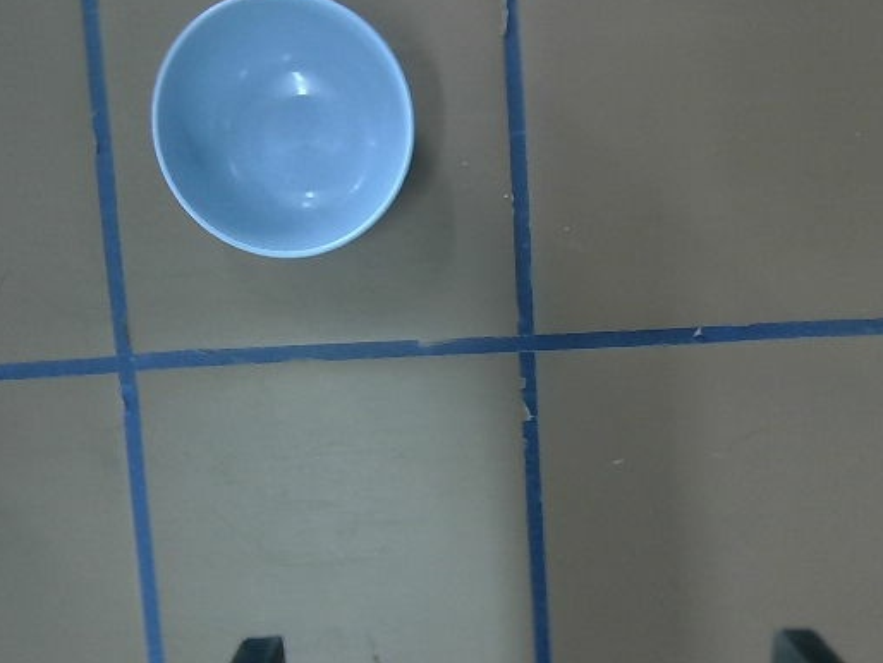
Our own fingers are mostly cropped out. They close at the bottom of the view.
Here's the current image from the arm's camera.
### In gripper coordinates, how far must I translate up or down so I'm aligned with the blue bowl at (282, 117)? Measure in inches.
Up: 6.5 in

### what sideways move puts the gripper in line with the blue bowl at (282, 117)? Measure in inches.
Left: 4.6 in

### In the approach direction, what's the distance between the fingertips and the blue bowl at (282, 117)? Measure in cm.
Approximately 31.3 cm

